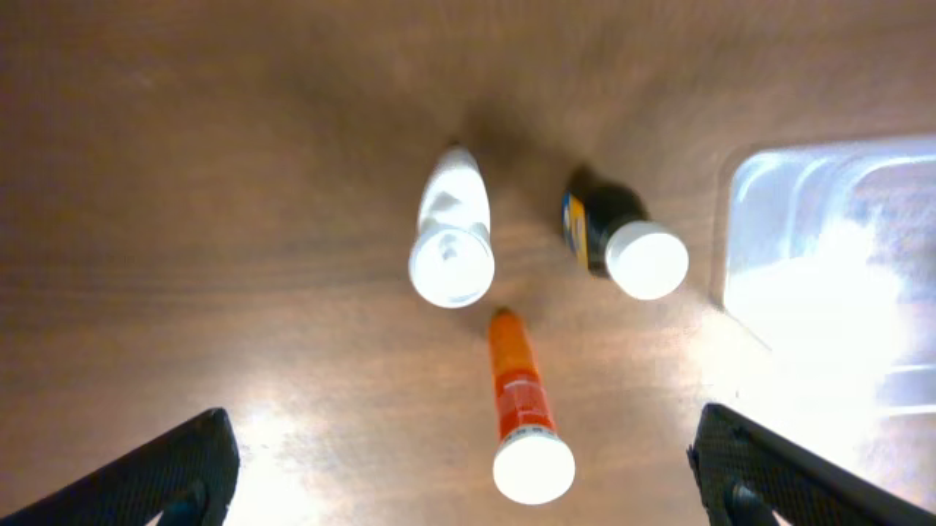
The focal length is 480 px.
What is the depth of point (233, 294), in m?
0.318
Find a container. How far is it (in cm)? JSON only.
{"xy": [534, 460], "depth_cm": 19.8}
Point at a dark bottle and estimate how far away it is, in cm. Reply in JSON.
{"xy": [629, 250], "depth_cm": 19.5}
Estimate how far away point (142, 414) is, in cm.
34.7
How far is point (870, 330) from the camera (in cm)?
32.9
